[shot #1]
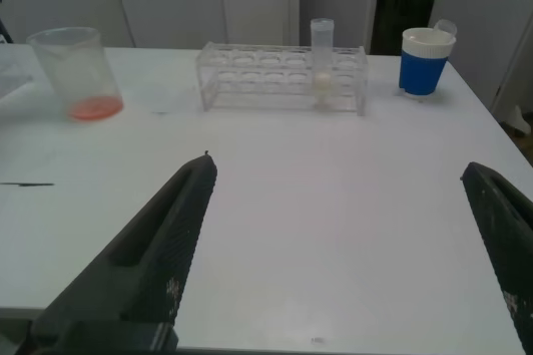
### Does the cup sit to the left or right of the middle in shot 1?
right

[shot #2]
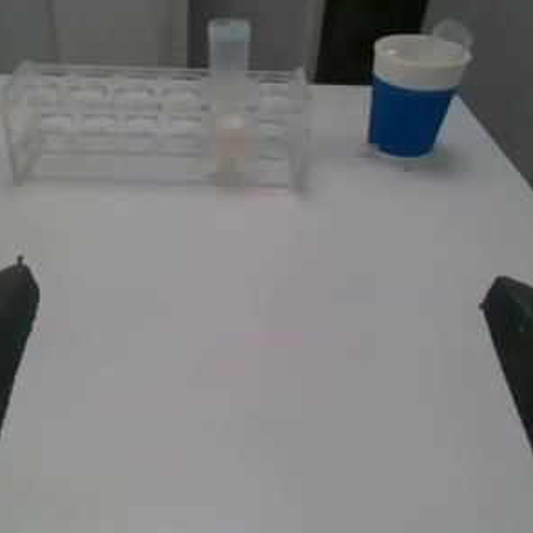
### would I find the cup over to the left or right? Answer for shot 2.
right

